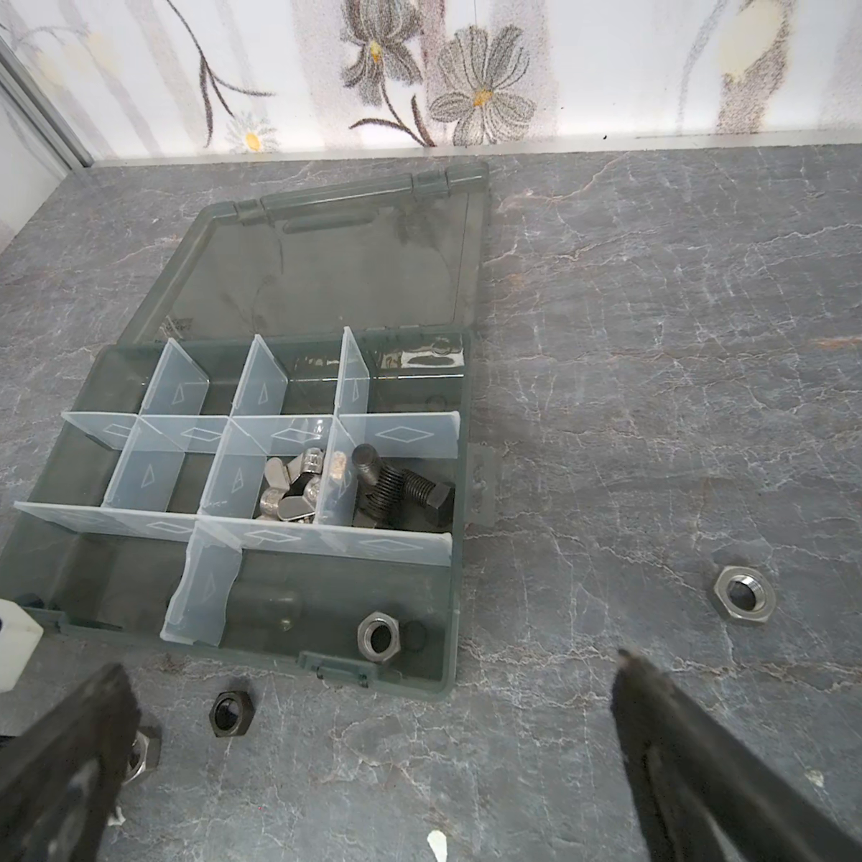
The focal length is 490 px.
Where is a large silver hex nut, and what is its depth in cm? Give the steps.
Position in the image: (744, 594)
Endpoints: (732, 620), (757, 571)
Size in pixels = √((757 − 732)² + (620 − 571)²) = 55 px
Real size ≈ 2.6 cm
Distance = focal length × real size ÷ size in pixels = 490 × 2.6 ÷ 55 = 23.2 cm
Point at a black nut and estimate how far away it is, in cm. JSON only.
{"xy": [232, 713], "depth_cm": 27.8}
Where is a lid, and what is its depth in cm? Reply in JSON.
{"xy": [361, 256], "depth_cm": 43.2}
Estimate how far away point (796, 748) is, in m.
0.21
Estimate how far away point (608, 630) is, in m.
0.25
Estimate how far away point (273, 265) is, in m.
0.46
